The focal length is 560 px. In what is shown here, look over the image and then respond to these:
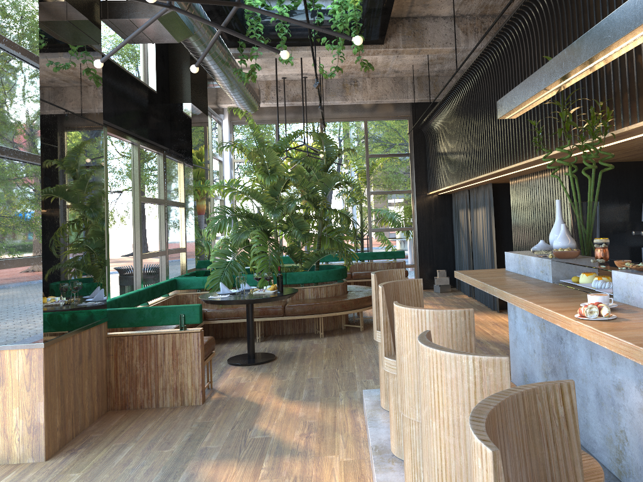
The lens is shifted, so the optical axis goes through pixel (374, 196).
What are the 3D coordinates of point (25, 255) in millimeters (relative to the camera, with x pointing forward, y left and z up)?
(3752, 2350, -399)

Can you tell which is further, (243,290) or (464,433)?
(243,290)

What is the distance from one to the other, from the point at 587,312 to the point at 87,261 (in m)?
3.81

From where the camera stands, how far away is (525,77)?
574cm

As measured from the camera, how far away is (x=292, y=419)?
4294 millimetres

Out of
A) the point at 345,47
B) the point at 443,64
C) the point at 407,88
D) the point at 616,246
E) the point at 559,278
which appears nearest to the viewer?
the point at 559,278

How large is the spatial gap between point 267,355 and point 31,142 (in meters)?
3.55

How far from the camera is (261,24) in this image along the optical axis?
7138 millimetres

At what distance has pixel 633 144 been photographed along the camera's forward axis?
14.7 feet

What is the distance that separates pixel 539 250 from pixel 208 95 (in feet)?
26.9

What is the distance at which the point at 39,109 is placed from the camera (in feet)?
12.5

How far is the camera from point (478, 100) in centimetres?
766

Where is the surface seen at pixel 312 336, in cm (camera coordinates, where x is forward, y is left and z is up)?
(743, 83, -187)

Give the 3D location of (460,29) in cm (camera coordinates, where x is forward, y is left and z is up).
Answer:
(814, -125, 243)

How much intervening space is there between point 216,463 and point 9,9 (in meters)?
3.35

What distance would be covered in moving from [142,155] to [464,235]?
19.7 feet

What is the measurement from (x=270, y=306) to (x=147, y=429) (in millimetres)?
3010

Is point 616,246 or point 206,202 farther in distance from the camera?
point 206,202

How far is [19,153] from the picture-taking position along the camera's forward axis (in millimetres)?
3783

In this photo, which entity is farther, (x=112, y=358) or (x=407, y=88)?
(x=407, y=88)

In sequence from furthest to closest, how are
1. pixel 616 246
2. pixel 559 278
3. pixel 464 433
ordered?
1. pixel 616 246
2. pixel 559 278
3. pixel 464 433

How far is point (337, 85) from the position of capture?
11.4 metres

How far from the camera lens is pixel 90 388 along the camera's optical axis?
4.39 metres
